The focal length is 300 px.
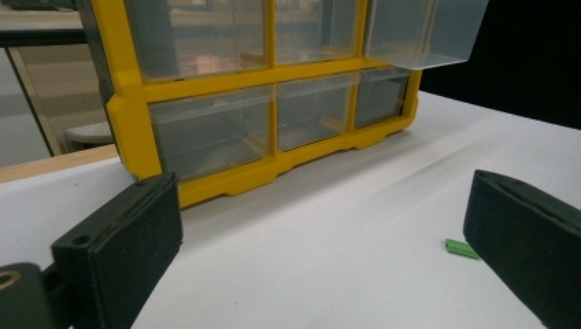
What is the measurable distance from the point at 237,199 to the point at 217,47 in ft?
0.474

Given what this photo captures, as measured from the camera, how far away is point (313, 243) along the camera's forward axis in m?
0.251

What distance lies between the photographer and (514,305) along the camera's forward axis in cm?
20.3

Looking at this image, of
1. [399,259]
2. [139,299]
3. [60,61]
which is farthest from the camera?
[60,61]

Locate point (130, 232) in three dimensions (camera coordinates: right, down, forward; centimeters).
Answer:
(-3.6, 1.5, 6.6)

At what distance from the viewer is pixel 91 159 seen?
377mm

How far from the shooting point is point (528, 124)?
506mm

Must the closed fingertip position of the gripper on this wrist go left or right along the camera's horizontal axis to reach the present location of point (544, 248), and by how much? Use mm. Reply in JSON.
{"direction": "right", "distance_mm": 46}

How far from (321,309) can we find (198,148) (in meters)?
0.174

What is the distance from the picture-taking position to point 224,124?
0.929ft

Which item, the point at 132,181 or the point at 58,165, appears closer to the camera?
the point at 132,181

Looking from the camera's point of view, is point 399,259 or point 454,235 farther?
point 454,235

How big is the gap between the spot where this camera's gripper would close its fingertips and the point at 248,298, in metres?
0.129

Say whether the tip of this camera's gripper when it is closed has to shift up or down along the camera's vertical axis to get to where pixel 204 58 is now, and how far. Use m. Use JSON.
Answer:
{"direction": "up", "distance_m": 0.095}

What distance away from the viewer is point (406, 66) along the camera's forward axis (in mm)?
308

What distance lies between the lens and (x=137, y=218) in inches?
2.72

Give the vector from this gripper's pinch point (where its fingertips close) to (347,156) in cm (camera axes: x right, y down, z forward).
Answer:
(6.4, -1.8, 27.6)

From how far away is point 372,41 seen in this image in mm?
332

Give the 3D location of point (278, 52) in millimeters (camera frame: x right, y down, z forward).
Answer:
(-11, -108, 287)

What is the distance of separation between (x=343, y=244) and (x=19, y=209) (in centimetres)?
30.8

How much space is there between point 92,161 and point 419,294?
392 millimetres

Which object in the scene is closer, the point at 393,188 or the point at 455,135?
the point at 393,188

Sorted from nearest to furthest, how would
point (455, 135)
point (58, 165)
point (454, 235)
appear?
point (454, 235) → point (58, 165) → point (455, 135)

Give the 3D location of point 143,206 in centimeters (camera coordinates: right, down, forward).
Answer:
(-3.6, 1.0, 7.3)

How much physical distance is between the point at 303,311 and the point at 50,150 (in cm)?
155.3

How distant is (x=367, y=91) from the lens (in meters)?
0.392

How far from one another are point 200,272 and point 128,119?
12.4 cm
